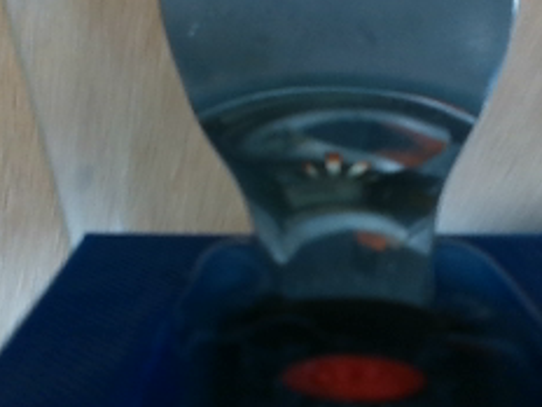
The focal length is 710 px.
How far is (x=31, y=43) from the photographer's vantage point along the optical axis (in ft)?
0.888

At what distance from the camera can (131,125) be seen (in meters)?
0.272

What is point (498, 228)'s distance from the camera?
27.5cm

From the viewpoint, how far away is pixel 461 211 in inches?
10.82

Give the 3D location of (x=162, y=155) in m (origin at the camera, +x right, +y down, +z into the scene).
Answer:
(-0.042, -0.018, 0.272)

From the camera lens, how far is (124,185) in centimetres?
27.1

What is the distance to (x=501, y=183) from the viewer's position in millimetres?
275

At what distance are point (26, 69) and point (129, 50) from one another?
3.9cm

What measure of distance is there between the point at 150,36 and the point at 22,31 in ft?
0.160

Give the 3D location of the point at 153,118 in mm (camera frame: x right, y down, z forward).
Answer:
(-45, -33, 272)

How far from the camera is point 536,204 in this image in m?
0.276

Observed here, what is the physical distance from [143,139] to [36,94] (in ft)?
0.144

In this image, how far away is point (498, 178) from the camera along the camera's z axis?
0.903ft

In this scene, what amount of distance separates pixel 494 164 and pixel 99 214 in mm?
152

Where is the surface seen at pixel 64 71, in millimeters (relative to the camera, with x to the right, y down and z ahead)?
(-79, -50, 271)

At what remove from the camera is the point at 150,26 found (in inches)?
10.71

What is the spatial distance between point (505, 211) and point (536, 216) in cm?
1.2

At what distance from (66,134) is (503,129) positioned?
167mm
